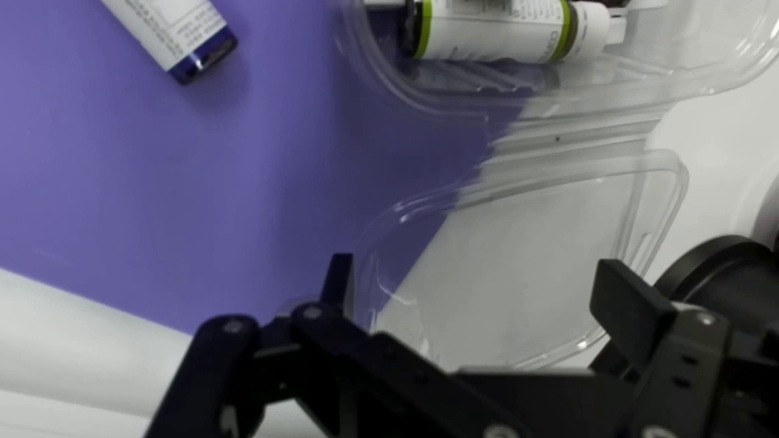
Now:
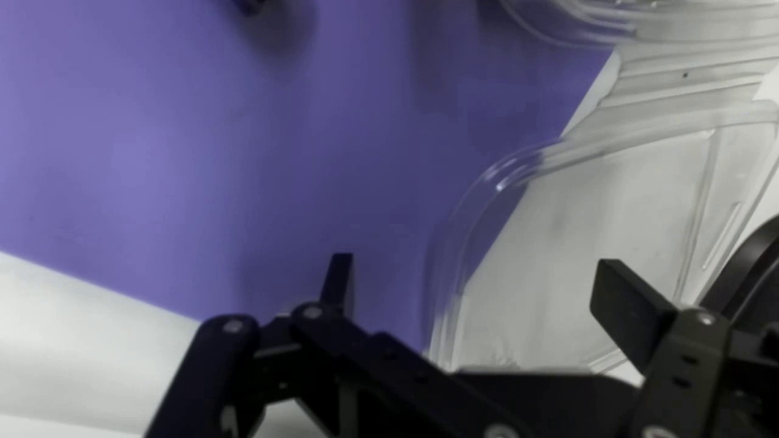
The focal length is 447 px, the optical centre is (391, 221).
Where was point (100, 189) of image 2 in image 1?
[64, 216]
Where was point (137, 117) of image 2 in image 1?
[94, 159]
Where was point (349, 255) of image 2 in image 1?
on the gripper
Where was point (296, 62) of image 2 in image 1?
[230, 114]
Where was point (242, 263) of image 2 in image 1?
[185, 274]
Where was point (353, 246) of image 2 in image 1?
[283, 262]
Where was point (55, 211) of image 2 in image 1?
[28, 232]
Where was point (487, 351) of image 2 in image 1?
hidden
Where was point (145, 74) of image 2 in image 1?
[100, 126]
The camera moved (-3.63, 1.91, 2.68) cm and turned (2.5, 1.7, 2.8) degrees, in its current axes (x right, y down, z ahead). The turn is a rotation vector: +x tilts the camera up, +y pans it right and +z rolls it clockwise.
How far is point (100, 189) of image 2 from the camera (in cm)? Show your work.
In image 1: (64, 216)
Lens distortion: small
Corrected for the turn = (64, 216) rotated by (-2.5, -1.7, -2.8) degrees = (43, 252)
Shift in y = 252 − 189 = 63 px
Pixels from centre = 252 − 221 = 31 px
Depth = (focal length × move down − pixels from centre × move ahead) ÷ shift = (447 × 1.91 − 31 × 2.68) ÷ 63 = (853.77 − 83.08) ÷ 63 = 770.69 ÷ 63 = 12.2 cm
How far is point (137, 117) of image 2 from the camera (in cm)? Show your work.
In image 1: (94, 159)
Lens distortion: small
Corrected for the turn = (94, 159) rotated by (-2.5, -1.7, -2.8) degrees = (74, 193)
Shift in y = 193 − 117 = 76 px
Pixels from centre = 193 − 221 = -28 px
Depth = (focal length × move down − pixels from centre × move ahead) ÷ shift = (447 × 1.91 − (-28) × 2.68) ÷ 76 = (853.77 − (-75.04)) ÷ 76 = 928.81 ÷ 76 = 12.2 cm
